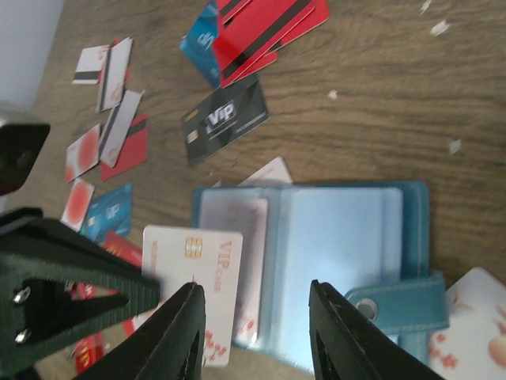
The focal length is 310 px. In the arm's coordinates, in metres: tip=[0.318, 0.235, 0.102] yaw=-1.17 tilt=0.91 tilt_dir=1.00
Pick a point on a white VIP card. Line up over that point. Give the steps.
White VIP card: pixel (468, 350)
Where the gripper would land: (345, 292)
Offset right in the picture ≈ 0.047 m
Offset up in the picture ≈ -0.022 m
Picture right, in the arm's axes = (cos(yaw), sin(yaw)) = (cos(-1.17), sin(-1.17)) = (0.390, -0.921)
Picture up, in the arm's axes = (-sin(yaw), cos(yaw)) = (0.921, 0.390)
Move = offset right * picture right + offset up * picture up = 0.047 * (0.390, -0.921) + (-0.022) * (0.921, 0.390) = (-0.002, -0.052) m
Goal = tip + move = (0.318, 0.235) + (-0.002, -0.052) = (0.316, 0.183) m
Distance to move = sqrt((-0.002)^2 + (-0.052)^2) = 0.052 m
Lined up before the move (within 0.02 m)? 0.052 >= 0.02, so no
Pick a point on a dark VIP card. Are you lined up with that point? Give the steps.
Dark VIP card: pixel (234, 110)
Where the gripper would land: (345, 292)
Offset right in the picture ≈ -0.081 m
Offset up in the picture ≈ 0.133 m
Picture right, in the arm's axes = (cos(yaw), sin(yaw)) = (cos(-1.17), sin(-1.17)) = (0.390, -0.921)
Picture up, in the arm's axes = (-sin(yaw), cos(yaw)) = (0.921, 0.390)
Move = offset right * picture right + offset up * picture up = -0.081 * (0.390, -0.921) + 0.133 * (0.921, 0.390) = (0.091, 0.126) m
Goal = tip + move = (0.318, 0.235) + (0.091, 0.126) = (0.409, 0.361) m
Distance to move = sqrt(0.091^2 + 0.126^2) = 0.155 m
Lined up (within 0.02 m)? 0.155 >= 0.02, so no
